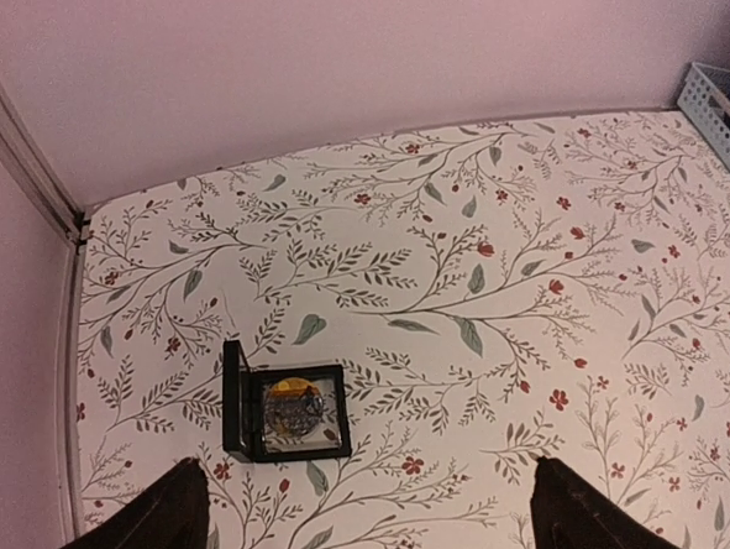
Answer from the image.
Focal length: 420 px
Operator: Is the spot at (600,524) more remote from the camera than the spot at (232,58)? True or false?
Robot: false
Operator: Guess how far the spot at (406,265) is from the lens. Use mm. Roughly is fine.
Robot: 367 millimeters
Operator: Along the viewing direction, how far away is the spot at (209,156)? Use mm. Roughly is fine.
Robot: 435 millimeters
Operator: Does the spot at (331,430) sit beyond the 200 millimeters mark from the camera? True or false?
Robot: true
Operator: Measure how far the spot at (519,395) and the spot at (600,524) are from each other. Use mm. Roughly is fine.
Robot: 260 millimeters
